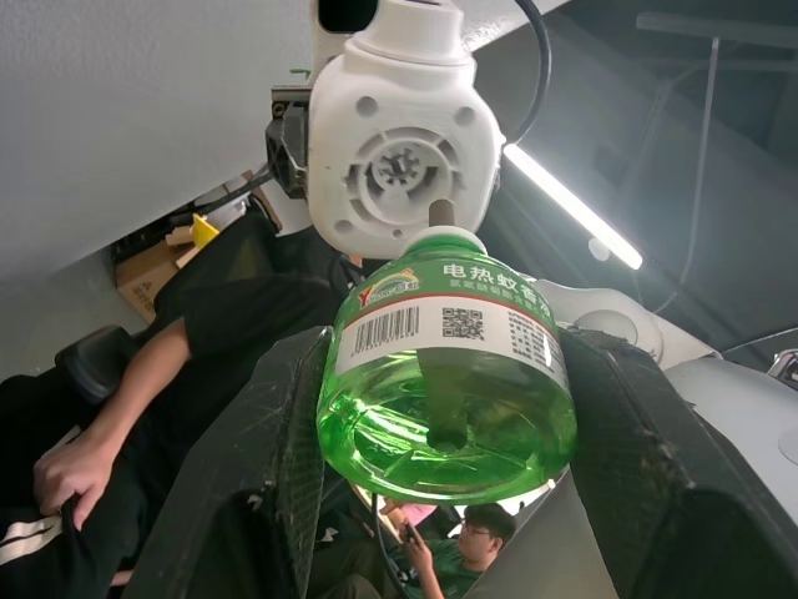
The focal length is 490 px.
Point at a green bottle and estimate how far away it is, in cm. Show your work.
Pixel: (444, 402)
Opposite edges: (322, 391), (558, 345)
Apparent size = sqrt((558 - 322)**2 + (391 - 345)**2) = 240 px
Real size ~ 3.9 cm
Depth = focal length * real size / apparent size = 490 * 3.9 / 240 = 8.0 cm
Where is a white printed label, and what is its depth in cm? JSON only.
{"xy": [442, 321], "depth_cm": 7.5}
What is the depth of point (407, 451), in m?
0.087
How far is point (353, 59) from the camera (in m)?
0.122
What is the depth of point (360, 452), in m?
0.084
